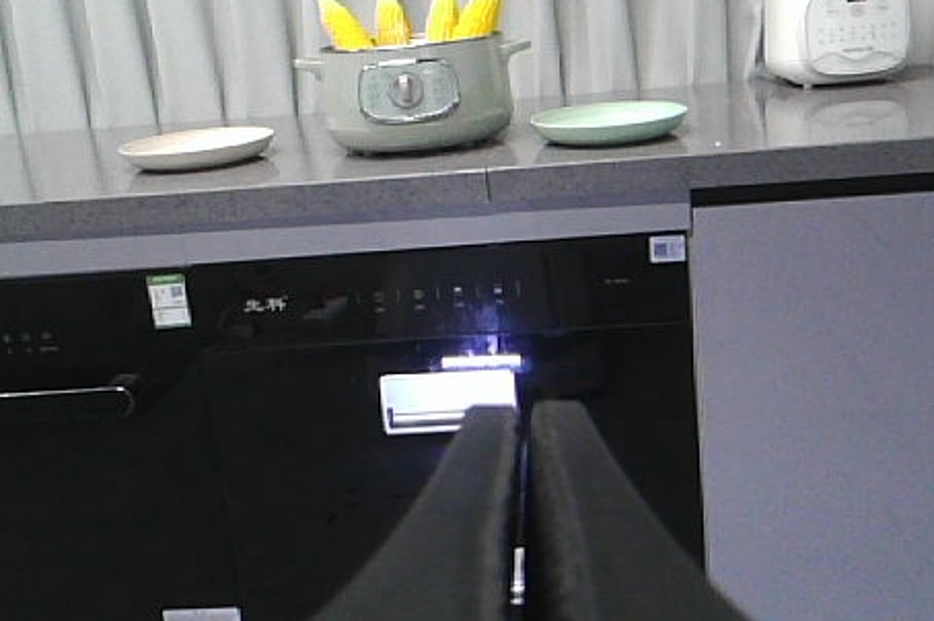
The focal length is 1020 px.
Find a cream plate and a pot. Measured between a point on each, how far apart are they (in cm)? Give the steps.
Cream plate: pixel (212, 151), depth: about 128.8 cm
Pot: pixel (418, 95), depth: about 122.6 cm
Offset across the image: about 27.3 cm
Depth offset = 128.8 - 122.6 = 6.2 cm
Straight-line distance = sqrt(offset across the image^2 + depth offset^2) = sqrt(27.3^2 + 6.2^2) = 28.0 cm
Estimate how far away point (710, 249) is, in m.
1.172
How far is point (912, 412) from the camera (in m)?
1.209
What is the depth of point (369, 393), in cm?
124.7
